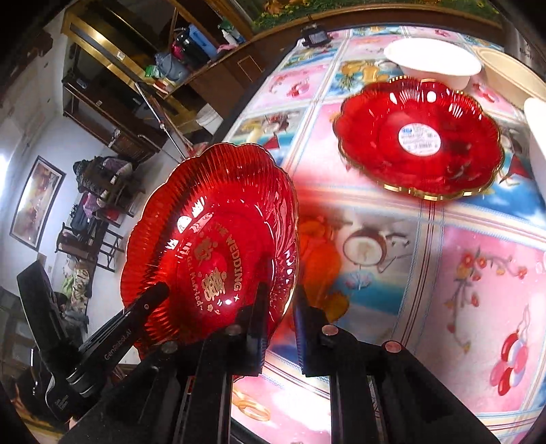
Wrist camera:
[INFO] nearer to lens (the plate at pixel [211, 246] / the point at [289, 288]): The point at [289, 288].
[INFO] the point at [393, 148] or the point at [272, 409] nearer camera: The point at [272, 409].
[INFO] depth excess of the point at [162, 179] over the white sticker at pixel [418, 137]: 2.162 m.
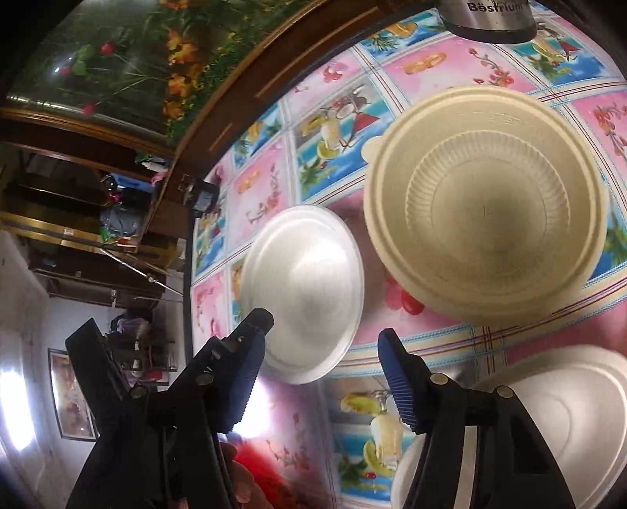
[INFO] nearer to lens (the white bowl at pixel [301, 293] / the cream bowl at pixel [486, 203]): The cream bowl.
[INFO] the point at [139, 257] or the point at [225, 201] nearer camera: The point at [225, 201].
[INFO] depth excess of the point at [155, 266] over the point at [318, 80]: 1.593 m.
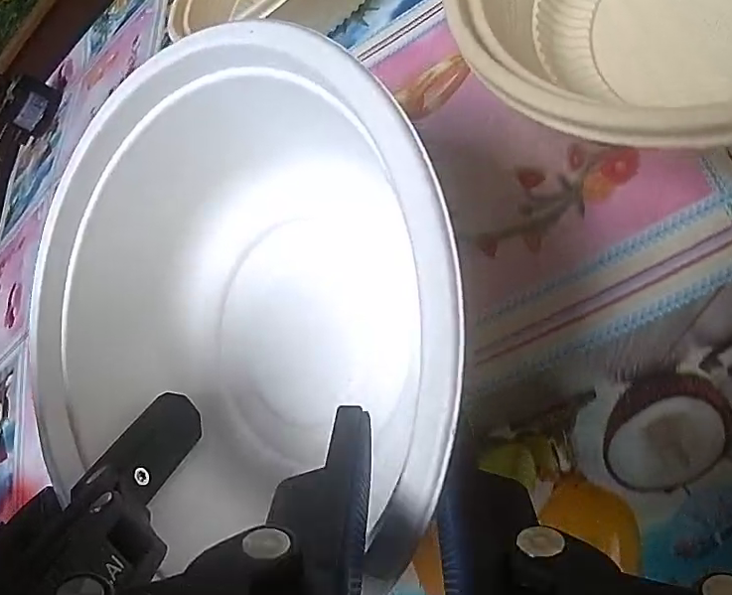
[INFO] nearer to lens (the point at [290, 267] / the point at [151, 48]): The point at [290, 267].
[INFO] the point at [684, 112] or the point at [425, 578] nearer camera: The point at [684, 112].
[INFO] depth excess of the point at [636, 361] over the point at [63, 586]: 0.072 m.
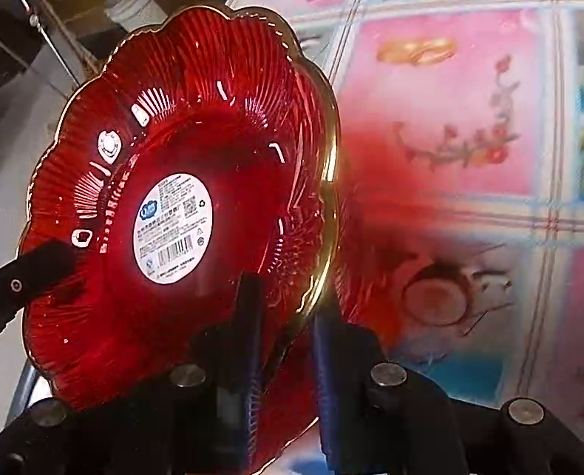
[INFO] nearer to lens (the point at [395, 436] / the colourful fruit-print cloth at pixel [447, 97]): The point at [395, 436].
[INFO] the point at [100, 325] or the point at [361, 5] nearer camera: The point at [100, 325].
